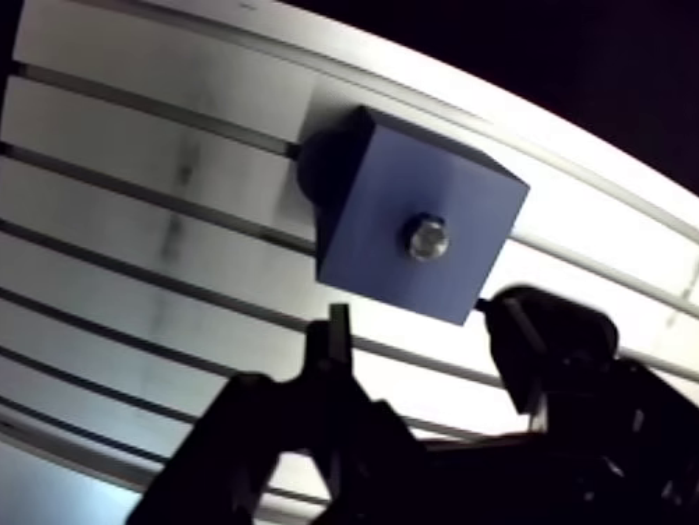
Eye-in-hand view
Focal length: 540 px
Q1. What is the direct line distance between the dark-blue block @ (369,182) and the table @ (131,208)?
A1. roughly 15.0 centimeters

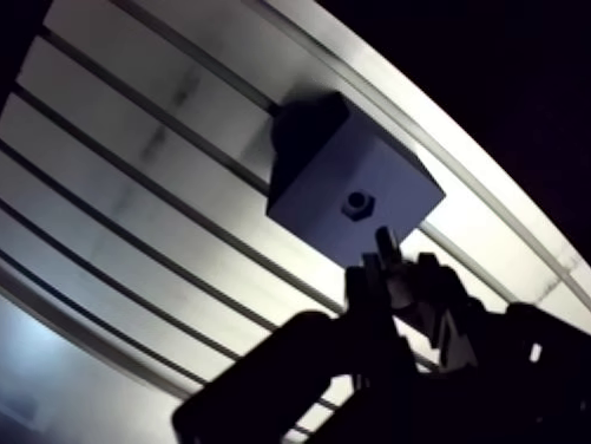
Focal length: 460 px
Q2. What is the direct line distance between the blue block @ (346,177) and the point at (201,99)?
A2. roughly 12.0 centimeters

